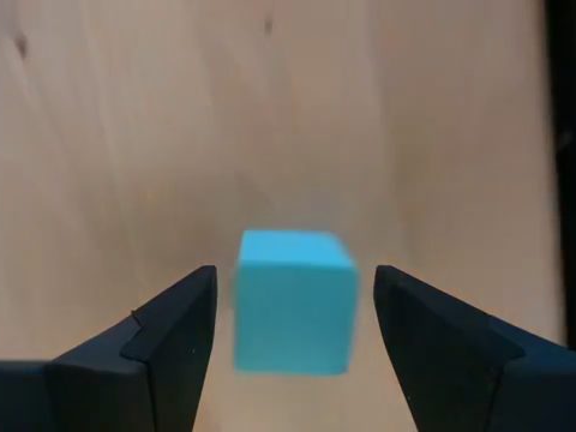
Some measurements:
The estimated distance from the mint-green block at pixel (294, 301) to the spot at pixel (85, 156) is 3.0 inches.
Weighing the spot at pixel (510, 301) against the mint-green block at pixel (294, 301) for camera distance, the nearer is the mint-green block at pixel (294, 301).
With the spot at pixel (276, 337) set to zero depth, the spot at pixel (91, 288) sits at 0.8 inches.
Between the spot at pixel (91, 288) and the spot at pixel (276, 337), the distance is 2.5 inches.
The z-distance from the camera to the spot at pixel (85, 156) is 4.4 inches.
The distance from the camera to the spot at pixel (294, 27) is 4.4 inches.
The distance between the lens and the spot at pixel (165, 54) is 4.3 inches.
As the crow flies, the spot at pixel (120, 99) to the spot at pixel (510, 301) is 5.5 inches.
